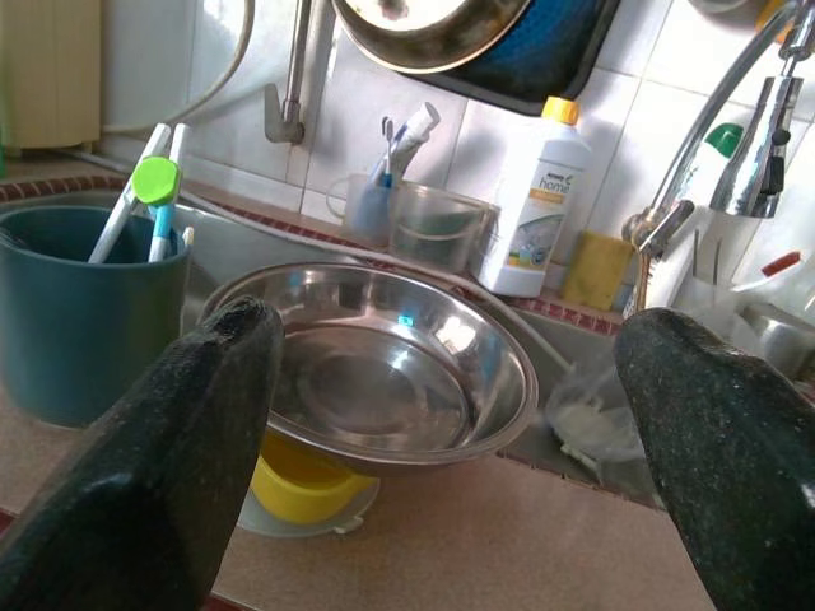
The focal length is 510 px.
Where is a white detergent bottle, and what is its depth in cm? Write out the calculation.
Pixel: (539, 177)
Opposite edges: (497, 293), (568, 101)
Size in pixels = sqrt((568 - 497)**2 + (293 - 101)**2) = 205 px
Actual size ~ 22.3 cm
Distance = focal length * actual size / size in pixels = 510 * 22.3 / 205 = 55.5 cm
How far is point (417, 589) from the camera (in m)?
0.22
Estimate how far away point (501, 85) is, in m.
0.59
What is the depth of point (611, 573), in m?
0.25
